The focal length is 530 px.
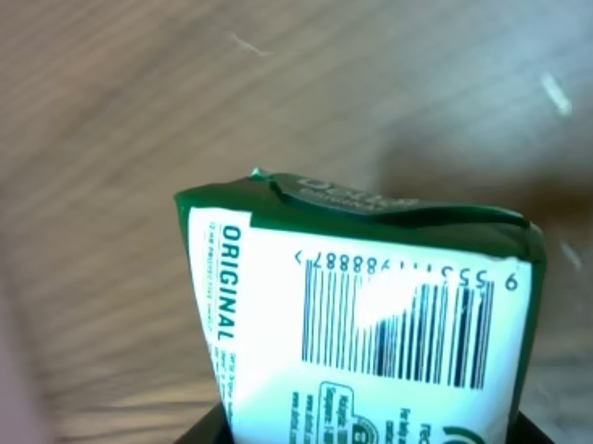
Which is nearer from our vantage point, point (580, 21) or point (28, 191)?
point (580, 21)

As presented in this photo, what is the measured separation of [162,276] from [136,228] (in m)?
0.020

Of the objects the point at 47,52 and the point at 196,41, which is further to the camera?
the point at 47,52

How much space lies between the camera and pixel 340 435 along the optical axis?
0.071 m

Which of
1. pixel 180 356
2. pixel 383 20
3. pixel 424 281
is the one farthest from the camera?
pixel 180 356

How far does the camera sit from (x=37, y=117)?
215 millimetres

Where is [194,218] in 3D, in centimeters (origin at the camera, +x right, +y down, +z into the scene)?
(-1.4, 0.0, 7.4)

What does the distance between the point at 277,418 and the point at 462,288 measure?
3.3 centimetres

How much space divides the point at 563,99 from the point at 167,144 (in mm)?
126

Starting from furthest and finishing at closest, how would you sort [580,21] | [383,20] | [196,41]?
[196,41] → [383,20] → [580,21]

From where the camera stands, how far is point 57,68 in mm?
205

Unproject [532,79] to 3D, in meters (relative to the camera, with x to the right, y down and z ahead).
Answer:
(0.060, -0.036, 0.127)

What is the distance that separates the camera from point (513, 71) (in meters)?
0.129

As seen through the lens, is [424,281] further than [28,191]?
No

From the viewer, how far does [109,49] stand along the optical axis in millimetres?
192

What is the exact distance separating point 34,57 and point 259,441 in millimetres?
187

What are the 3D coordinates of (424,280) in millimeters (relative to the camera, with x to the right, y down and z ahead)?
(16, 7, 64)

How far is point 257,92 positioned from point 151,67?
0.043 meters

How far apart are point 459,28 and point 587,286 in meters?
0.075

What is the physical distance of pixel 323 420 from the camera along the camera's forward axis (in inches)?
2.82

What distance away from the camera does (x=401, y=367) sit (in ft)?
0.219

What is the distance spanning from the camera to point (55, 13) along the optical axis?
7.94 inches

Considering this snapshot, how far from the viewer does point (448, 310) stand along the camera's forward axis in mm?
64
